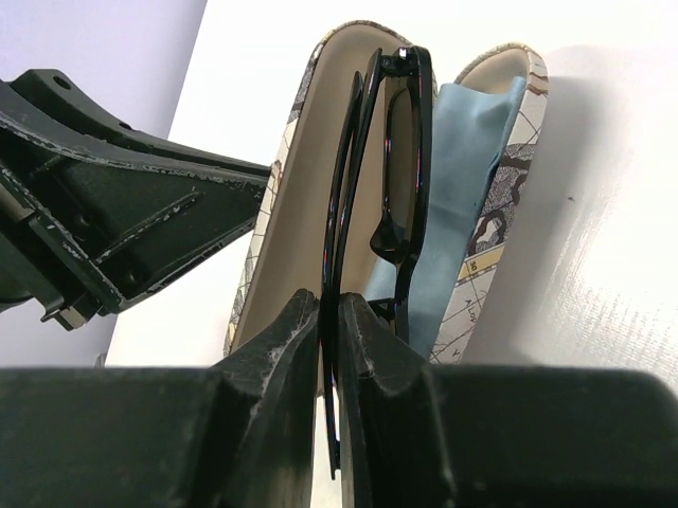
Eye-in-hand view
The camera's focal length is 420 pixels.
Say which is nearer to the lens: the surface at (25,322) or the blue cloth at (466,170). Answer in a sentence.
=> The blue cloth at (466,170) is closest.
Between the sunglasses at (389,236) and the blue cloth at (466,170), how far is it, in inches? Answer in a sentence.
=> It comes to 1.3 inches.
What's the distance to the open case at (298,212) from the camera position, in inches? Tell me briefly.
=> Somewhere near 6.3 inches.
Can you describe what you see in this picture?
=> Your black gripper fingers are around a pair of dark-framed glasses in front of an open map-patterned case with a blue cloth inside, on a white surface.
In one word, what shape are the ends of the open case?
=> Rounded
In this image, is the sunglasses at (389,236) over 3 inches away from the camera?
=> Yes.
